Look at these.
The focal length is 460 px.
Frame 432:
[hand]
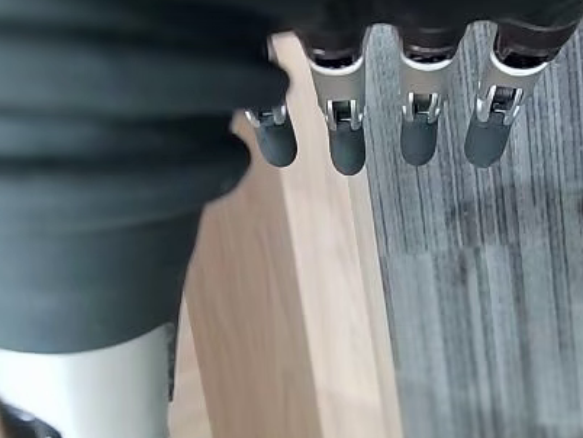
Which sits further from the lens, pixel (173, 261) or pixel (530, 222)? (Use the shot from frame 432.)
pixel (530, 222)
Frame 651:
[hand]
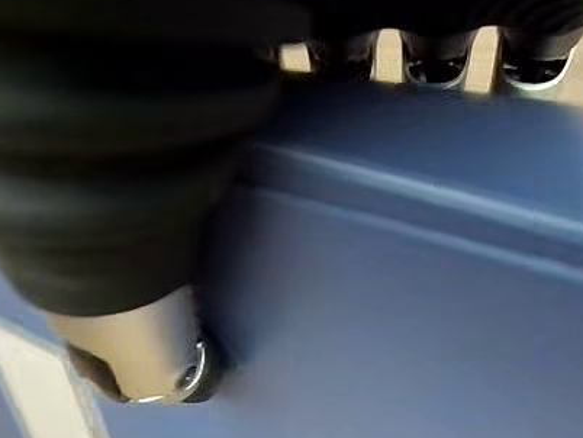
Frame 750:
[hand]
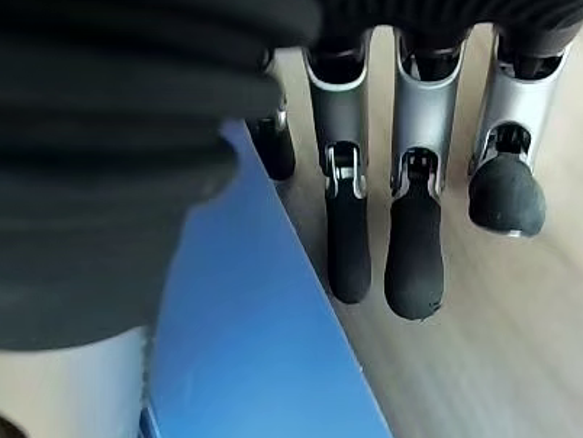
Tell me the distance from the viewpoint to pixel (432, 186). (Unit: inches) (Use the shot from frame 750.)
5.5
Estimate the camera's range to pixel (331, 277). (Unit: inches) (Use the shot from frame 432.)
26.1
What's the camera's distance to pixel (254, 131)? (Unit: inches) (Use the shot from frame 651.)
2.9
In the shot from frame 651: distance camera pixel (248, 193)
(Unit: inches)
3.1
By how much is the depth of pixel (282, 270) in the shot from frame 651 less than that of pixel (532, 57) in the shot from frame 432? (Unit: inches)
1.4
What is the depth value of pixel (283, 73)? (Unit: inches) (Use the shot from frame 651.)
3.8
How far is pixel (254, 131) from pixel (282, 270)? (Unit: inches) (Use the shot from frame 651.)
1.0
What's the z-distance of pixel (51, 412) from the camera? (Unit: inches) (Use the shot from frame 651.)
6.1
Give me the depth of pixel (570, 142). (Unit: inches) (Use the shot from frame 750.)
5.4
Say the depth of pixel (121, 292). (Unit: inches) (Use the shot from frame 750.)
2.5
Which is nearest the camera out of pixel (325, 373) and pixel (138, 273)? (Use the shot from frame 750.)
pixel (138, 273)
